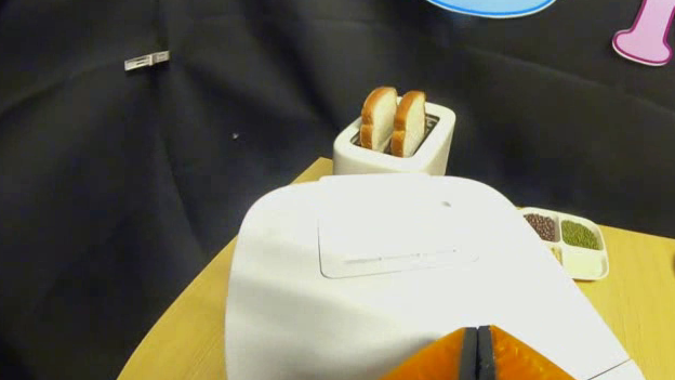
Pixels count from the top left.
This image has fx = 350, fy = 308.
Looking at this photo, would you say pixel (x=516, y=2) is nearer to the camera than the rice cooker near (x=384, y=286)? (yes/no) no
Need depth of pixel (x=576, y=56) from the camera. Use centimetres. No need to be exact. 42 centimetres
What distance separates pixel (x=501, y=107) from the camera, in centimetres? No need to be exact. 53 centimetres
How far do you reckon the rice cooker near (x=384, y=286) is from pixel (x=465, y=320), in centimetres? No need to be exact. 5 centimetres
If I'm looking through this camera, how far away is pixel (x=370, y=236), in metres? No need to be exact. 0.24 metres
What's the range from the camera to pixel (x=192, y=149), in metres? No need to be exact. 0.79 metres
